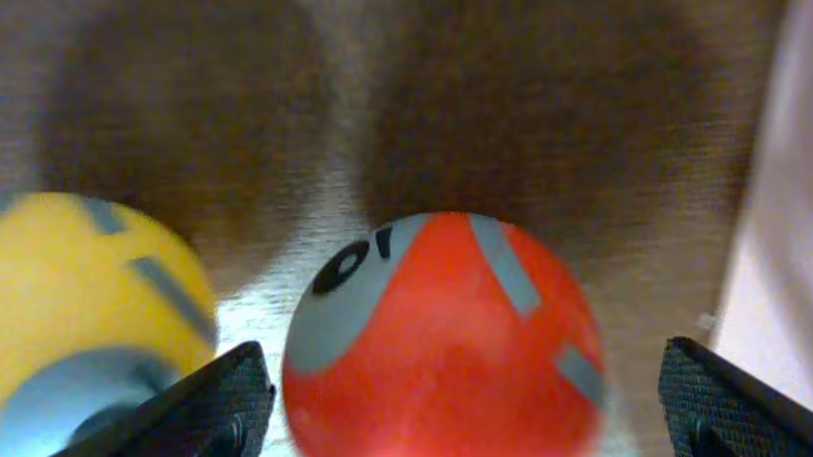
In its own frame, the gripper should go toward the yellow ball located at <100, 282> by 0.062 meters to the left and 0.023 meters up.
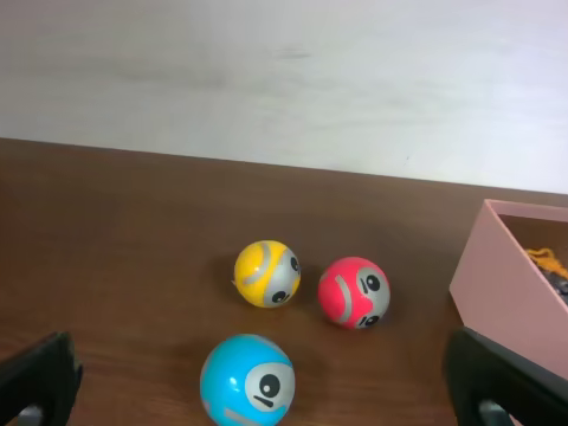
In its own frame, the gripper should go toward the blue ball located at <246, 373> by 0.010 meters to the left and 0.107 meters down.
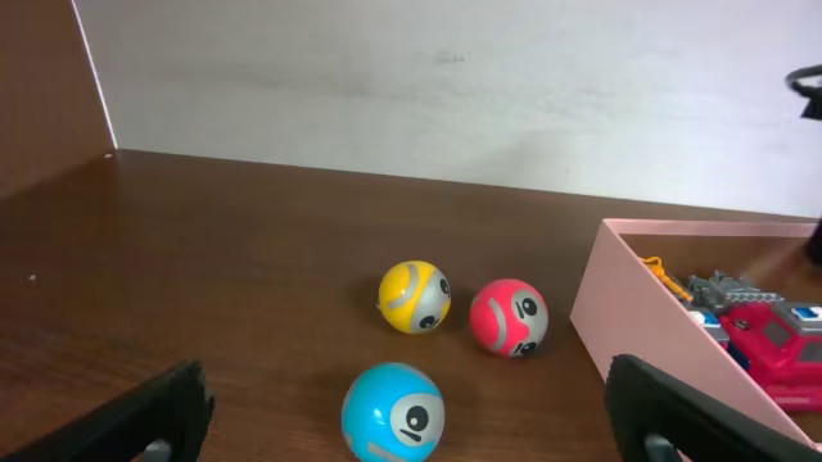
In its own frame, the gripper should go toward the blue ball located at <392, 404> by 0.010 meters to the left and 0.107 meters down.
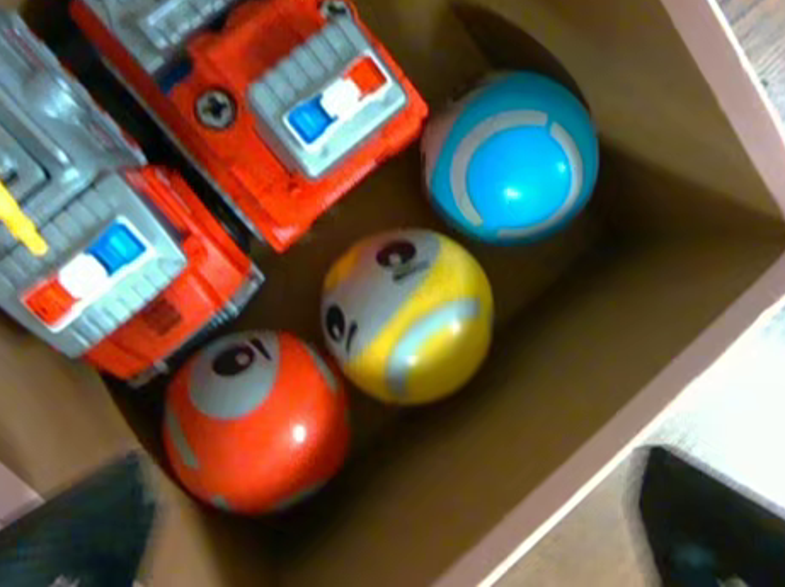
In its own frame, the gripper should go toward the blue ball located at <509, 145> by 0.033 meters to the right and 0.036 meters up.
